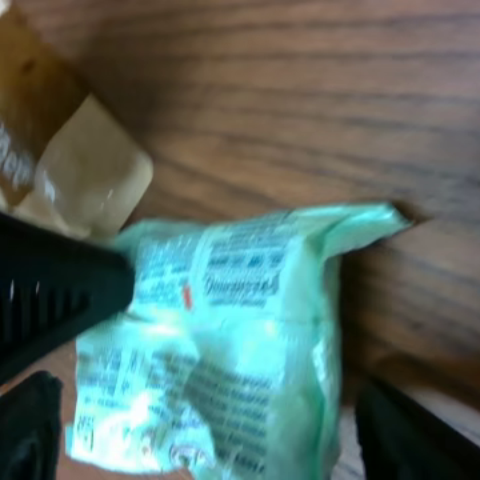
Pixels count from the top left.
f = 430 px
Compute the depth of the packet @ x=208, y=371 in camera coordinates. In metres, please. Roughly is fine. Just the number.
0.11

